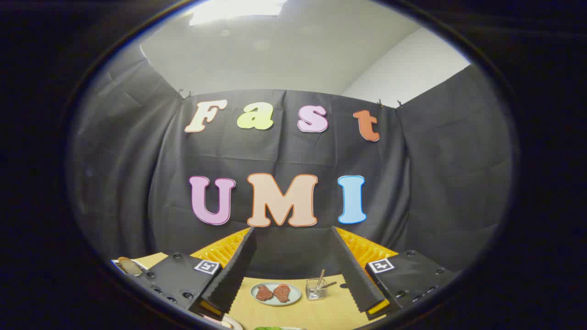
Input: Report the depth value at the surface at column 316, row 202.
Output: The surface at column 316, row 202 sits about 71.2 centimeters away.
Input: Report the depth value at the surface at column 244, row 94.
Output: The surface at column 244, row 94 sits about 85.8 centimeters away.
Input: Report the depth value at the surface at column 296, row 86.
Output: The surface at column 296, row 86 sits about 181.3 centimeters away.
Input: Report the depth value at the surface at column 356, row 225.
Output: The surface at column 356, row 225 sits about 68.7 centimeters away.
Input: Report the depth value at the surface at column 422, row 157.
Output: The surface at column 422, row 157 sits about 67.4 centimeters away.
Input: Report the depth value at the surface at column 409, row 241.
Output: The surface at column 409, row 241 sits about 61.2 centimeters away.
